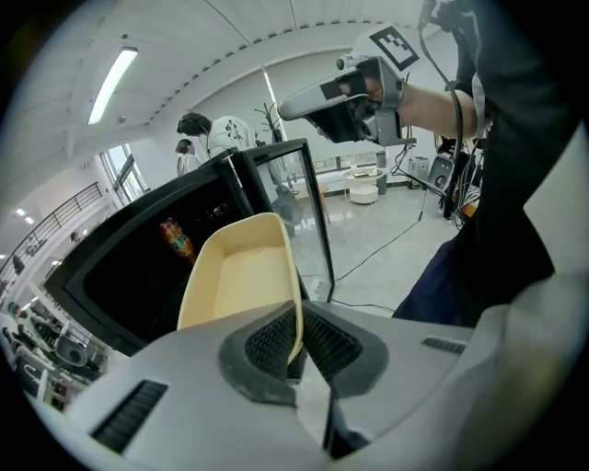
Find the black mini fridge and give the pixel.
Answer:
(151,275)

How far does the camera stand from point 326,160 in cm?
239.2

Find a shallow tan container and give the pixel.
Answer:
[240,281]

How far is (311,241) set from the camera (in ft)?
2.199

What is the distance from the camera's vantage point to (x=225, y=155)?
0.239 m

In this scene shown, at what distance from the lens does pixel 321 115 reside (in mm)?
161

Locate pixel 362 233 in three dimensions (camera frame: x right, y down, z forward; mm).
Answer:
(753, -11, 1483)

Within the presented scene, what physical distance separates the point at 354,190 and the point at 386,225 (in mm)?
774

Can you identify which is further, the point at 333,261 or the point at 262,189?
the point at 333,261

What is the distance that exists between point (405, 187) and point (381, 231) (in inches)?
58.96

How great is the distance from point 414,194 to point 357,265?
1805mm

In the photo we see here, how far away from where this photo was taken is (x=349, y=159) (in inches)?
91.59

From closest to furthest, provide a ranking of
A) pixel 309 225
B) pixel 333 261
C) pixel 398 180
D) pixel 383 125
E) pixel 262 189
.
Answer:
pixel 383 125, pixel 262 189, pixel 309 225, pixel 333 261, pixel 398 180

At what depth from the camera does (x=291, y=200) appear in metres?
0.482

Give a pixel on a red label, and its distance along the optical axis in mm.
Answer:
(175, 237), 290 mm

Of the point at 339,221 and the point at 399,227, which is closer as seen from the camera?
the point at 399,227

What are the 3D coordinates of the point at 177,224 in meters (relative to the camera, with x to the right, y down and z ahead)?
(-0.305, -0.026, 0.294)

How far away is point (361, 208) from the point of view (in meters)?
1.901

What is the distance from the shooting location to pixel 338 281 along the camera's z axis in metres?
1.109

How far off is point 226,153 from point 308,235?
1.557 feet
